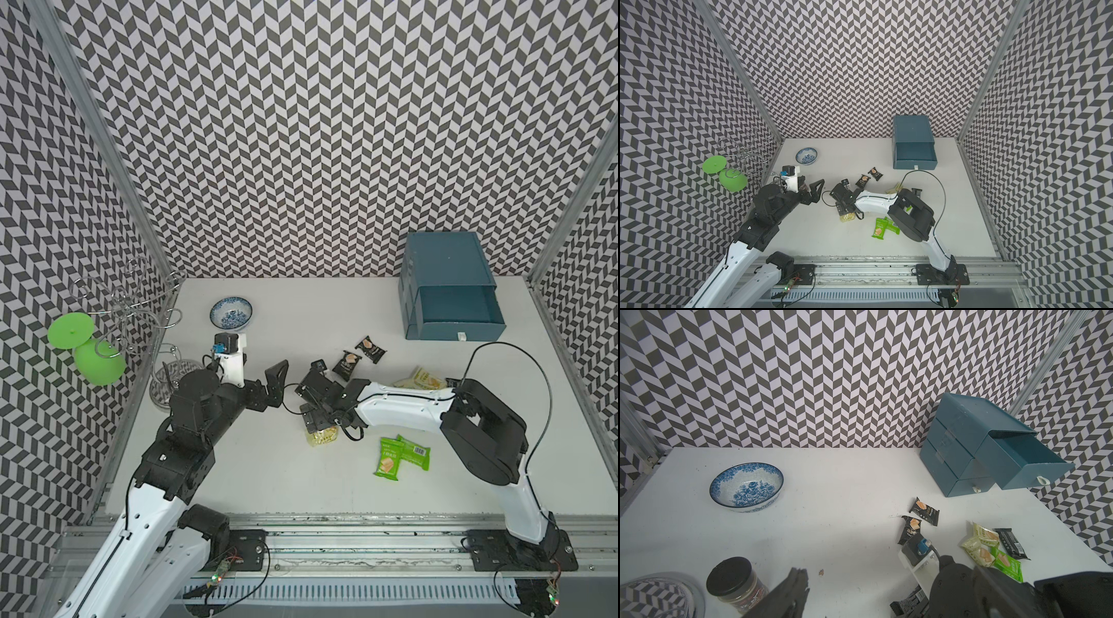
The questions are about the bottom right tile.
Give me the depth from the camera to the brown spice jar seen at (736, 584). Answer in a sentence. Measured from the camera, the brown spice jar seen at (736, 584) is 21.0 cm away.
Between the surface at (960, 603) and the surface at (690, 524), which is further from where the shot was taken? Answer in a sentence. In terms of distance to the camera, between the surface at (690, 524) and the surface at (960, 603) the larger belongs to the surface at (690, 524).
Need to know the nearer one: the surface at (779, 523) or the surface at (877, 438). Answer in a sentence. Of the surface at (779, 523) and the surface at (877, 438), the one in front from the camera's view is the surface at (779, 523).
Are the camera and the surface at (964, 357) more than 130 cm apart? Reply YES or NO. NO.
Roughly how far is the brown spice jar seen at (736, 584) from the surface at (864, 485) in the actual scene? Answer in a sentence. The distance separating the brown spice jar seen at (736, 584) and the surface at (864, 485) is roughly 34.6 cm.
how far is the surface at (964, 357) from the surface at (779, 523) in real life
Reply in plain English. Straight-line distance, the surface at (779, 523) to the surface at (964, 357): 69.4 cm.
